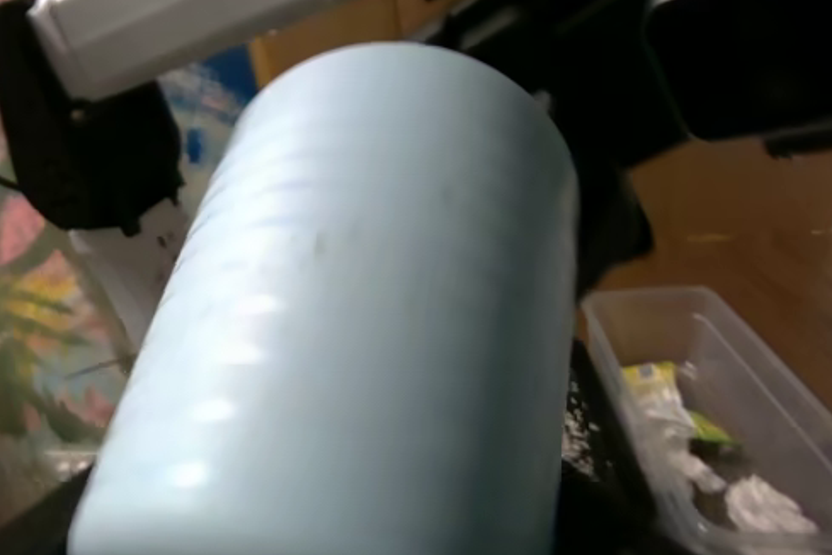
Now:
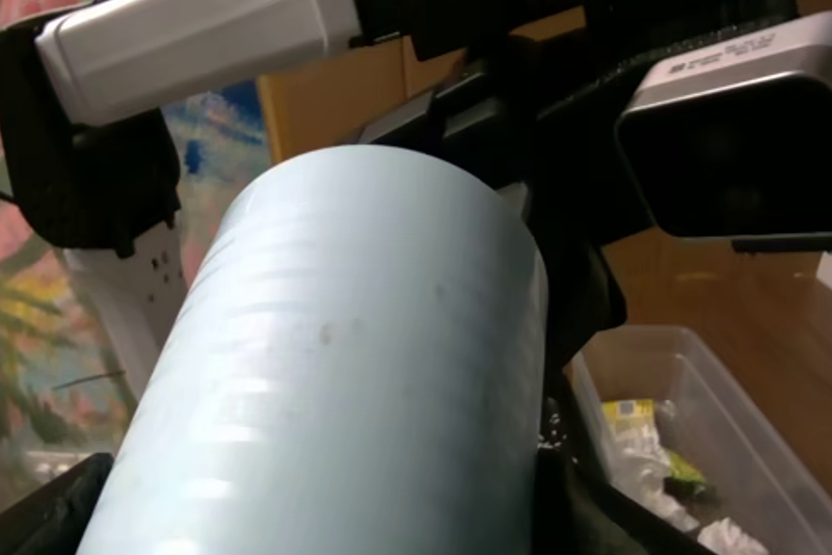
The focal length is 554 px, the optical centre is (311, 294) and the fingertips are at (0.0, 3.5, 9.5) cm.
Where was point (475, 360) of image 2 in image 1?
[490, 262]
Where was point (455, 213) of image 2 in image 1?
[467, 107]
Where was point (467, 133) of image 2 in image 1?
[484, 45]
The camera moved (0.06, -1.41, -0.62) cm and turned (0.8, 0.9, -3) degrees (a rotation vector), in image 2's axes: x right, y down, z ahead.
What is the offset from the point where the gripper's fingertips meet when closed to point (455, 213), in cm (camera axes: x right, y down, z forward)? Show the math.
Same point in image 1: (467, 107)
Lens distortion: small
Without the rotation = (467, 107) rotated by (-0.8, -0.9, 3) degrees = (466, 124)
Parallax in y = 124 - 213 = -89 px
Pixels from centre = 124 - 294 = -170 px
Depth = (focal length · move down - pixels from centre · move ahead) / parallax = (554 · (-1.41) - (-170) · (-0.62)) / (-89) = (-781.14 - 105.4) / (-89) = -886.54 / (-89) = 10.0 cm
Right of the camera = (x - centre x) · depth / focal length = (455 - 311) · 10.0 / 554 = 2.6 cm
Down from the camera = (y - centre y) · depth / focal length = (213 - 294) · 10.0 / 554 = -1.5 cm
Offset = (right, down, depth) - fingertips = (2.6, -1.5, 10.0) - (0.0, 3.5, 9.5) = (2.6, -5.0, 0.5) cm
Would closing now pinch that exact spot? no
